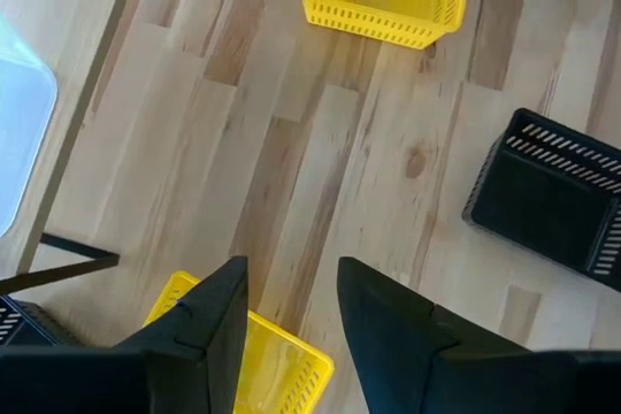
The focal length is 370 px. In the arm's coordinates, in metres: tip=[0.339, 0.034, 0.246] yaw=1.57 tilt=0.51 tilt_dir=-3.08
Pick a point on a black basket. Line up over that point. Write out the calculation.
Black basket: at (551, 197)
Where the gripper would land: (287, 271)
Error right in the picture ~ 0.264 m
Error up in the picture ~ 0.070 m
Picture right, in the arm's axes = (cos(yaw), sin(yaw)) = (cos(1.57), sin(1.57)) = (0.001, 1.000)
Picture up, in the arm's axes = (-sin(yaw), cos(yaw)) = (-1.000, 0.001)
Move = error right * picture right + error up * picture up = 0.264 * (0.001, 1.000) + 0.070 * (-1.000, 0.001) = (-0.070, 0.264) m
New position = tip + move = (0.339, 0.034) + (-0.070, 0.264) = (0.269, 0.298) m
Length of the move = sqrt((-0.070)**2 + 0.264**2) = 0.273 m
Lined up to begin with (within 0.02 m)? 0.273 >= 0.02, so no
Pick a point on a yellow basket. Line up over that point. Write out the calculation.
Yellow basket: at (403, 22)
Where the gripper would land: (287, 271)
Error right in the picture ~ 0.114 m
Error up in the picture ~ 0.233 m
Picture right, in the arm's axes = (cos(yaw), sin(yaw)) = (cos(1.57), sin(1.57)) = (0.001, 1.000)
Picture up, in the arm's axes = (-sin(yaw), cos(yaw)) = (-1.000, 0.001)
Move = error right * picture right + error up * picture up = 0.114 * (0.001, 1.000) + 0.233 * (-1.000, 0.001) = (-0.233, 0.114) m
New position = tip + move = (0.339, 0.034) + (-0.233, 0.114) = (0.106, 0.148) m
Length of the move = sqrt((-0.233)**2 + 0.114**2) = 0.259 m
Lined up to begin with (within 0.02 m)? 0.259 >= 0.02, so no
